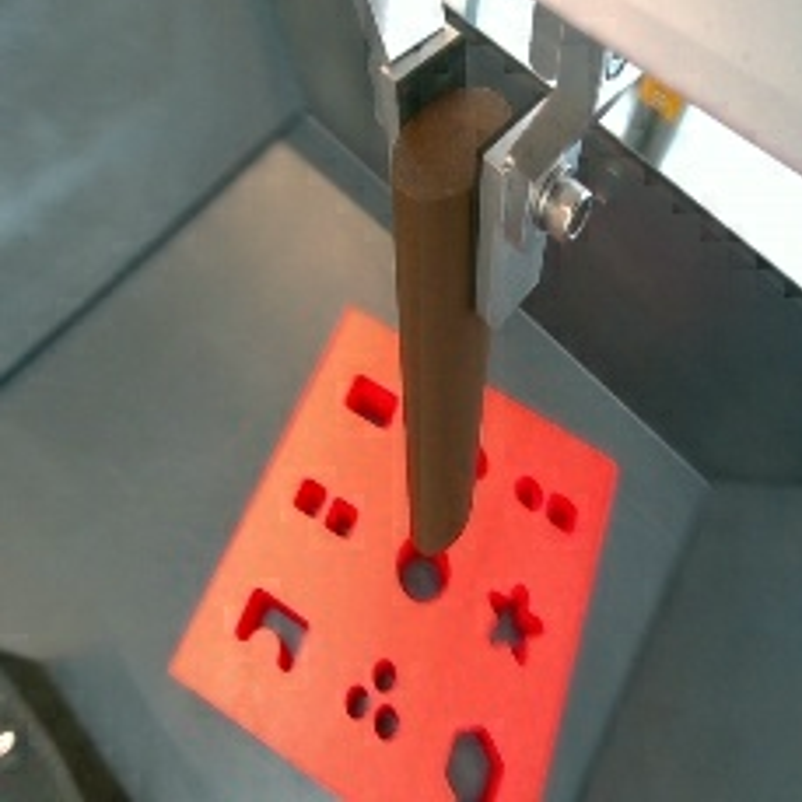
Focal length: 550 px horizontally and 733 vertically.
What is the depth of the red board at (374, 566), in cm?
35.4
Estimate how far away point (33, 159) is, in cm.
44.8
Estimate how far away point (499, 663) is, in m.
0.35
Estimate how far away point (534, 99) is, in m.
0.42
